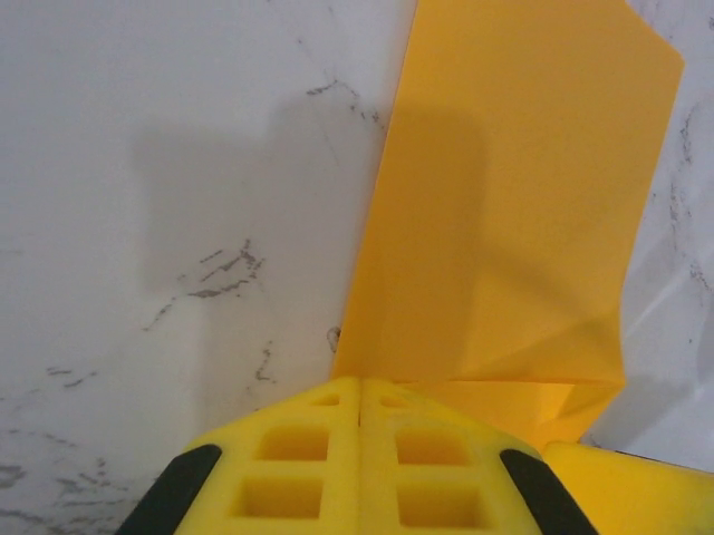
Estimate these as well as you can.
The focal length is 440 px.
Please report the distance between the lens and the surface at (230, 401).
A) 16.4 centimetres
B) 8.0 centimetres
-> B
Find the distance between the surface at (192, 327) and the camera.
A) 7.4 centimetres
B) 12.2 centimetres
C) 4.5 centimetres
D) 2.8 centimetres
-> A
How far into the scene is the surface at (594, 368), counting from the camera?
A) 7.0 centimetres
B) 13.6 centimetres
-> B
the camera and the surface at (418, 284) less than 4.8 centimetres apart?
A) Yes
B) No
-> B
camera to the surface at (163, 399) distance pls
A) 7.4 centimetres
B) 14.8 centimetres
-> A
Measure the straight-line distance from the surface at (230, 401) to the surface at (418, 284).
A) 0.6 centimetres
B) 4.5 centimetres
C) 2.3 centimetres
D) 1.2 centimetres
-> B
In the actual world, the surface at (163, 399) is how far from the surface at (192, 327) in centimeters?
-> 1.3 centimetres
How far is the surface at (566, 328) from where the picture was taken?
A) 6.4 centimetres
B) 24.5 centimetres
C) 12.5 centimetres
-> C
